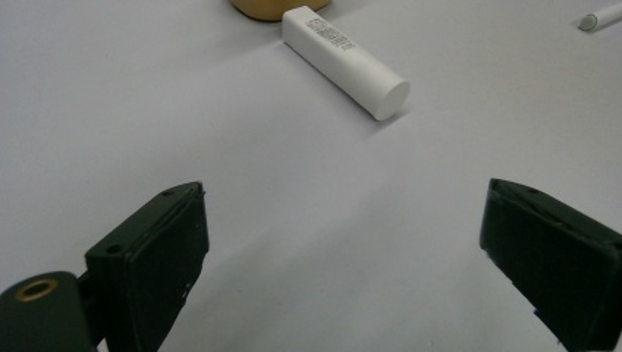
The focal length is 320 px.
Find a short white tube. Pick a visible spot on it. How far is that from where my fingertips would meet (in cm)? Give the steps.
Where the fingertips would meet: pixel (340, 194), depth ≈ 11.2 cm
Short white tube: pixel (345, 60), depth ≈ 16.9 cm
Ahead = object depth - fingertip depth = 16.9 - 11.2 = 5.7 cm
Right of the fingertips ≈ 0.8 cm
Down from the fingertips ≈ -6.8 cm
Distance = √(ahead² + right² + down²) = √(5.7² + 0.8² + (-6.8)²) = 8.9 cm
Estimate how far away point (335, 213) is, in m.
0.14
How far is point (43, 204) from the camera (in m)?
0.13
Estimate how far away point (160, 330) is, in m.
0.07
